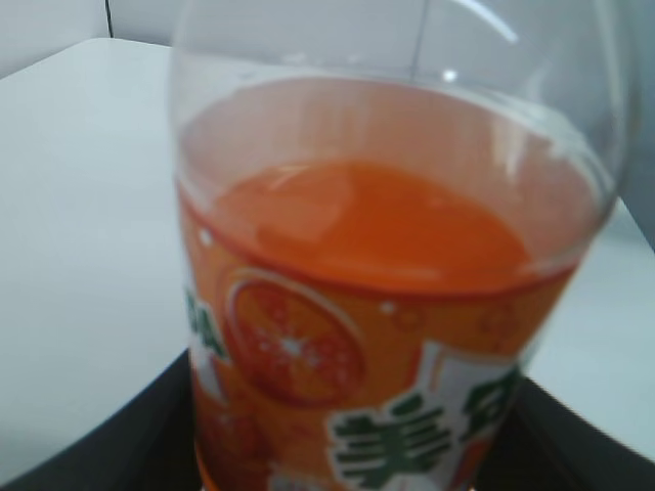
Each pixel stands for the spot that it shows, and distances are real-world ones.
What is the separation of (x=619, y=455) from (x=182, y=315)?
0.224 metres

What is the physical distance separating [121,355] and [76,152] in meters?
0.220

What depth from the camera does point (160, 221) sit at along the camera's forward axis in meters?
0.330

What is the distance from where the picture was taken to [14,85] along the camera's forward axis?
49.8 centimetres

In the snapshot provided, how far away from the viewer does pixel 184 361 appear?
0.105 metres

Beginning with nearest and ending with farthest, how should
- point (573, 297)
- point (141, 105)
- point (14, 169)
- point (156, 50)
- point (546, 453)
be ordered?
1. point (546, 453)
2. point (573, 297)
3. point (14, 169)
4. point (141, 105)
5. point (156, 50)

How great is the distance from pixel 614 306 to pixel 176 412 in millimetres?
285

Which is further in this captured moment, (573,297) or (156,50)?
(156,50)

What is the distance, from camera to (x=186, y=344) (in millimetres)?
248

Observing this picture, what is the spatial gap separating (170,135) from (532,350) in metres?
0.316

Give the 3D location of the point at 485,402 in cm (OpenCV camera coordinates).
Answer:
(3.1, 3.4, 9.9)

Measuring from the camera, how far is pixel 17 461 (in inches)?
7.61

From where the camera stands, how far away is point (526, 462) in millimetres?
82

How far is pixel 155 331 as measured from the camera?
0.253 m

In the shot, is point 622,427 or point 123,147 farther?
point 123,147

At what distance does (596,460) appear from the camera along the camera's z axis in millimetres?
72

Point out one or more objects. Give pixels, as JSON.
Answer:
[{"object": "bottle", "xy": [390, 307]}]

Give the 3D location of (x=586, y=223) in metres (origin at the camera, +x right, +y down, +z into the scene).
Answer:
(0.195, -0.004, 0.382)
